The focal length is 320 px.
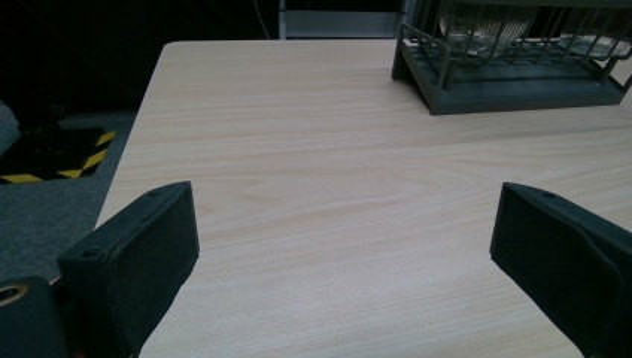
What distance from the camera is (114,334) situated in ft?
0.20

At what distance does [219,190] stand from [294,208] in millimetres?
49

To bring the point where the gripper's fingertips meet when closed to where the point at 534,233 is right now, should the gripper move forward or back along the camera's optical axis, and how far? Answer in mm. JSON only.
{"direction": "back", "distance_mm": 36}

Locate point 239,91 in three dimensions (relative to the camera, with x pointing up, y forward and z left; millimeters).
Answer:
(87, 323, 77)

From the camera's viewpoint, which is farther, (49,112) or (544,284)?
(49,112)

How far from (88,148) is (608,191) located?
152.1 centimetres

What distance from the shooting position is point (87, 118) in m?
1.49

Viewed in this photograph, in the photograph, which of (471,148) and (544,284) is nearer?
(544,284)

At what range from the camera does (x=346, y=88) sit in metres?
0.34

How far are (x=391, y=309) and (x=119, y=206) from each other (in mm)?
158

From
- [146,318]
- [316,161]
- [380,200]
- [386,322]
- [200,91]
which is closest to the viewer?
[146,318]

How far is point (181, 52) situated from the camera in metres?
0.41

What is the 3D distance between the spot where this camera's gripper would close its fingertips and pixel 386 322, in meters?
0.06

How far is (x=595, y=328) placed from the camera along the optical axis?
6.4 cm

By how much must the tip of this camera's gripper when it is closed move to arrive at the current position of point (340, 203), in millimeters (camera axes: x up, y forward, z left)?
(-7, 84, -5)

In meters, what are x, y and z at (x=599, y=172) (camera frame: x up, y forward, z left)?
(0.005, 0.242, -0.214)

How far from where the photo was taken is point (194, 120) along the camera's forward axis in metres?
0.27

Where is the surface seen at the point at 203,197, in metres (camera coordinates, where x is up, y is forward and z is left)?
(-0.011, 0.196, 0.068)

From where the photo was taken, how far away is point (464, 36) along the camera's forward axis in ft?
0.95

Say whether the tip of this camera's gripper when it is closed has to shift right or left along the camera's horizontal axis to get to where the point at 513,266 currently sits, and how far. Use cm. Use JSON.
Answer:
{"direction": "right", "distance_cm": 4.3}

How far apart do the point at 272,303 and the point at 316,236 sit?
45 millimetres

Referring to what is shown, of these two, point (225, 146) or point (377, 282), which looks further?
point (225, 146)

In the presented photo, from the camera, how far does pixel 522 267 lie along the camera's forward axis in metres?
0.08

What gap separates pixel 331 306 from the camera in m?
0.14

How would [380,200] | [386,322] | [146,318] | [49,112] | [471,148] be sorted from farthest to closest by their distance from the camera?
1. [49,112]
2. [471,148]
3. [380,200]
4. [386,322]
5. [146,318]

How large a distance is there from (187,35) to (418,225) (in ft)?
7.17

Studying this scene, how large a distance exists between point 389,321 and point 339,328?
23 millimetres
